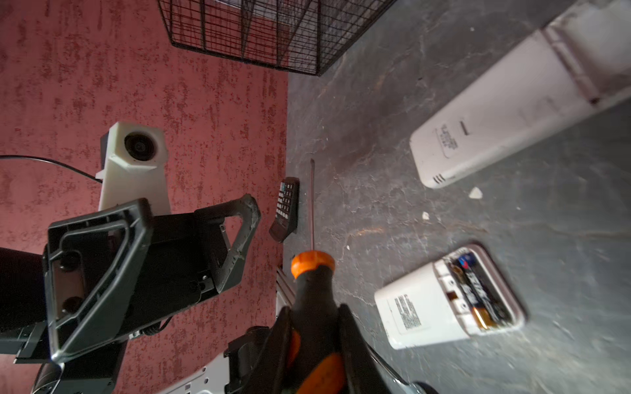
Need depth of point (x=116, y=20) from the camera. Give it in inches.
Approx. 20.6 inches
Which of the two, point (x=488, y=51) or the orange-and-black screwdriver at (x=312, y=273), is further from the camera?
Point (x=488, y=51)
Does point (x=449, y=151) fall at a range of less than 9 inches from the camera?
Yep
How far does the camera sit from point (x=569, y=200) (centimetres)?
Approx. 12.5 centimetres
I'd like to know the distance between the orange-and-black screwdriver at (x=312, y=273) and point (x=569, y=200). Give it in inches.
Approx. 5.9 inches
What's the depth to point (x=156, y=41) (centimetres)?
Approx. 55.7 centimetres
